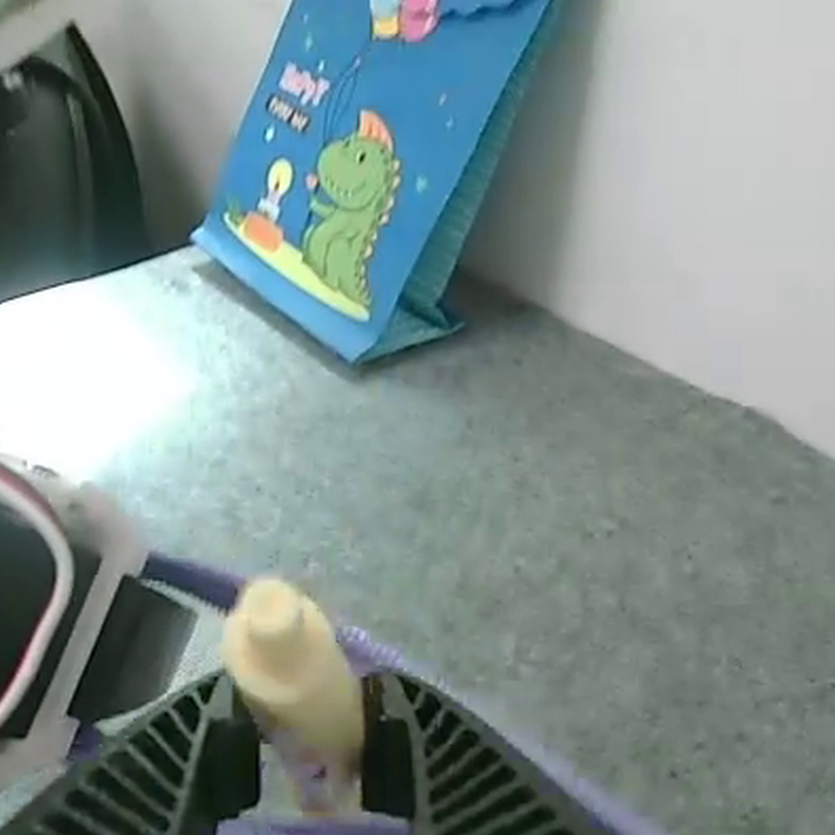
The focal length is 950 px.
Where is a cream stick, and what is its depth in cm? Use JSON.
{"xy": [292, 666], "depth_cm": 11.6}
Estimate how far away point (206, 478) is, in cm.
47.7
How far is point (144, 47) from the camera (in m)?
0.882
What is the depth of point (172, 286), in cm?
62.9
